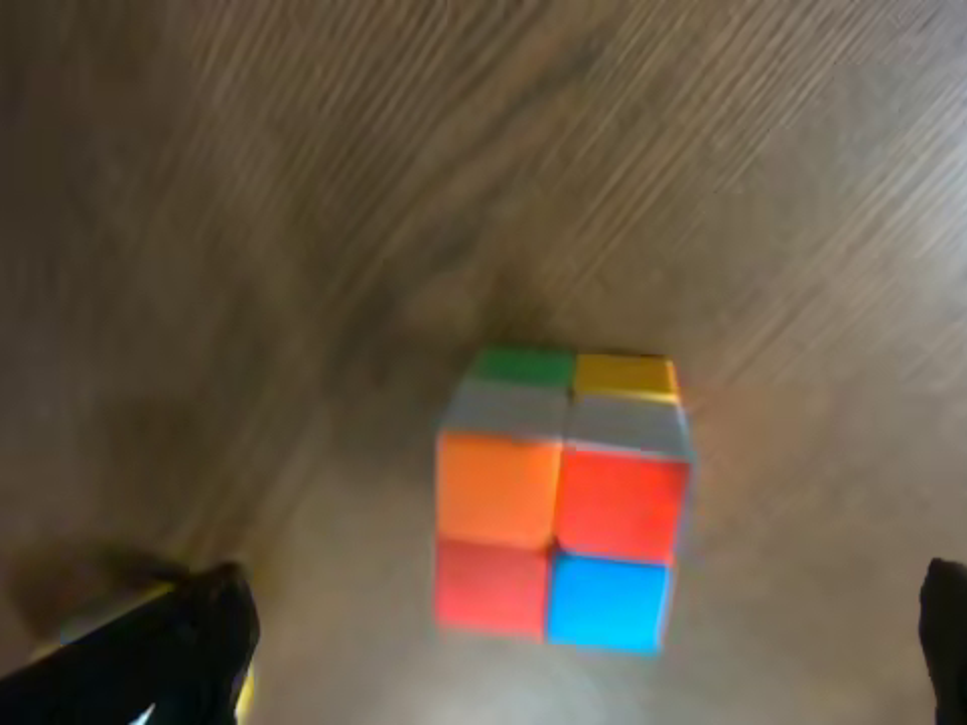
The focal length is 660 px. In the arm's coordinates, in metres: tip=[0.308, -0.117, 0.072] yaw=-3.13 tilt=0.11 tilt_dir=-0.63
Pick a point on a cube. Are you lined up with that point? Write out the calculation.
Cube: pixel (565, 450)
Spot straight below the gripper: (585, 483)
Gap right in the picture ~ -0.004 m
Gap up in the picture ~ 0.007 m
Picture right, in the arm's axes = (cos(yaw), sin(yaw)) = (cos(-3.13), sin(-3.13)) = (-1.000, -0.012)
Picture up, in the arm's axes = (-sin(yaw), cos(yaw)) = (0.012, -1.000)
Move = gap right * picture right + gap up * picture up = -0.004 * (-1.000, -0.012) + 0.007 * (0.012, -1.000) = (0.004, -0.007) m
Target = tip + move = (0.308, -0.117) + (0.004, -0.007) = (0.312, -0.124) m
Distance to move = sqrt(0.004**2 + (-0.007)**2) = 0.008 m
Lined up (within 0.02 m)? 0.008 < 0.02, so yes
